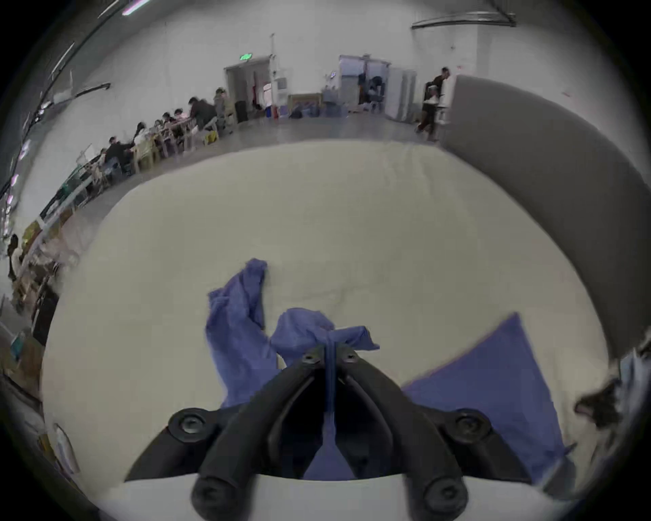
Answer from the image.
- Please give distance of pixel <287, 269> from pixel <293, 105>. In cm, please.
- 615.6 cm
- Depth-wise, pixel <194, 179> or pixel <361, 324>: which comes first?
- pixel <361, 324>
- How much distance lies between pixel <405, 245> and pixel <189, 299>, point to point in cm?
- 42.0 cm
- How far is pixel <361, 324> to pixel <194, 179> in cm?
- 83.1 cm
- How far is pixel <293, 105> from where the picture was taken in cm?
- 438.7 cm
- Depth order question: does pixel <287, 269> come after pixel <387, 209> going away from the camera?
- no
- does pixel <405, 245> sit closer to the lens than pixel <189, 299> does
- no
